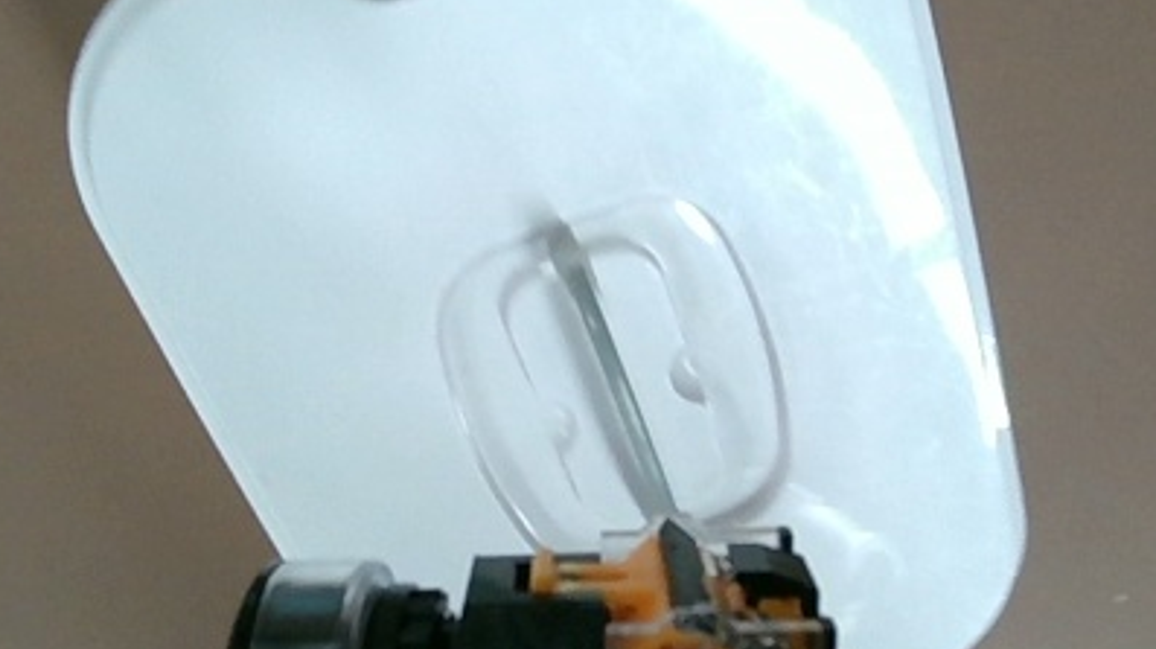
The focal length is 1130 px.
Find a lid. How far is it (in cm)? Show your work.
Position in the image: (519, 167)
Opposite edges: (165, 351), (965, 194)
Apparent span = sqrt((965 - 165)^2 + (351 - 194)^2) = 815 px
Real span: about 23.9 cm
Distance from the camera = focal length * real span / apparent span = 1130 * 23.9 / 815 = 33.1 cm
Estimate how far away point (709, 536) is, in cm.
14.4
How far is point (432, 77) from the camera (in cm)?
29.7
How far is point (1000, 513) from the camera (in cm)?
39.4
